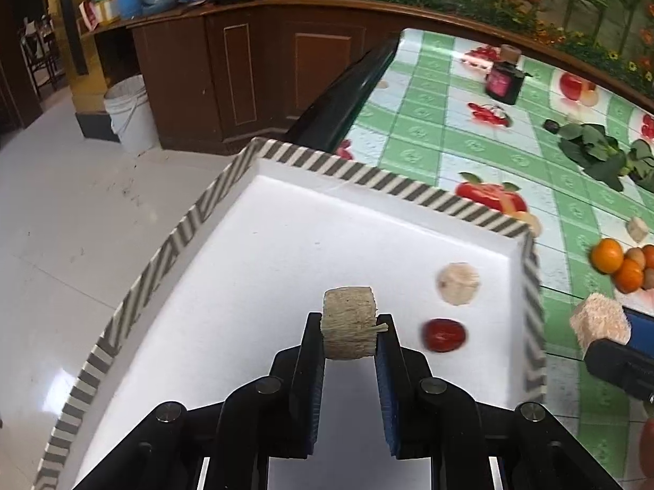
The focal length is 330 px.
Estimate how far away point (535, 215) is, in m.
0.284
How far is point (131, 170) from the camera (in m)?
1.400
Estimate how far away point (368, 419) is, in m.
0.158
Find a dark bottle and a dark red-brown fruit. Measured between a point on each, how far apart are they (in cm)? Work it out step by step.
Dark bottle: pixel (503, 83), depth ≈ 42.0 cm
Dark red-brown fruit: pixel (441, 335), depth ≈ 17.8 cm
Difference across the image ≈ 35.6 cm
Depth difference = 42.0 - 17.8 = 24.2 cm
Straight-line distance = sqrt(difference across the image^2 + depth difference^2) = sqrt(35.6^2 + 24.2^2) = 43.0 cm
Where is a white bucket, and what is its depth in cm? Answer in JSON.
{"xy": [126, 100], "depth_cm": 125.3}
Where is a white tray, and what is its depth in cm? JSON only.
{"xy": [279, 232], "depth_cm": 22.8}
